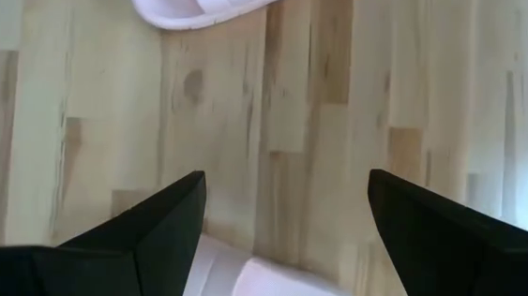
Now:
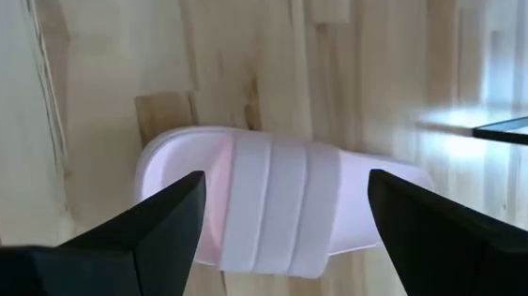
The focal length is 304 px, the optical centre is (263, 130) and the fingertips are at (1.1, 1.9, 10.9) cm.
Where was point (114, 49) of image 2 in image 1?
[108, 155]
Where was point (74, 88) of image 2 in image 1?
[75, 177]
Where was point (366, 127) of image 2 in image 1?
[310, 241]
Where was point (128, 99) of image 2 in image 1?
[109, 190]
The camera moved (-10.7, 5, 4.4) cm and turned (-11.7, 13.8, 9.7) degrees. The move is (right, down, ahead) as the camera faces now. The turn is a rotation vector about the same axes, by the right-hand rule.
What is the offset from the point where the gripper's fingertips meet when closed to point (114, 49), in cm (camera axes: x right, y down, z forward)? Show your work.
In image 1: (108, 155)
Lens distortion: small
With the camera's turn undone = (108, 155) rotated by (11.7, -13.8, -9.7) degrees = (4, 129)
Shift in x = 4 - 114 = -110 px
Pixels from centre = 4 - 263 = -259 px
Depth = (focal length * move right - pixels from centre * move ahead) / shift = (304 * (-10.7) - (-259) * 4.4) / (-110) = (-3252.8 - (-1139.6)) / (-110) = -2113.2 / (-110) = 19.2 cm
Right of the camera = (x - centre x) * depth / focal length = (114 - 263) * 19.2 / 304 = -9.4 cm
Down from the camera = (y - centre y) * depth / focal length = (49 - 130) * 19.2 / 304 = -5.1 cm
Offset = (right, down, depth) - fingertips = (-9.4, -5.1, 19.2) - (1.1, 1.9, 10.9) = (-10.5, -7.0, 8.3) cm
Is that point where the fingertips would close? no
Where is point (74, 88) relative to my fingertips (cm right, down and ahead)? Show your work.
In image 1: (75, 177)
Lens distortion: small
With the camera's turn undone = (75, 177) rotated by (11.7, -13.8, -9.7) degrees = (-31, 161)
Shift in x = -31 - 74 = -105 px
Pixels from centre = -31 - 263 = -294 px
Depth = (focal length * move right - pixels from centre * move ahead) / shift = (304 * (-10.7) - (-294) * 4.4) / (-105) = (-3252.8 - (-1293.6)) / (-105) = -1959.2 / (-105) = 18.7 cm
Right of the camera = (x - centre x) * depth / focal length = (74 - 263) * 18.7 / 304 = -11.6 cm
Down from the camera = (y - centre y) * depth / focal length = (88 - 130) * 18.7 / 304 = -2.6 cm
Offset = (right, down, depth) - fingertips = (-11.6, -2.6, 18.7) - (1.1, 1.9, 10.9) = (-12.7, -4.5, 7.8) cm
Is that point where the fingertips would close? no
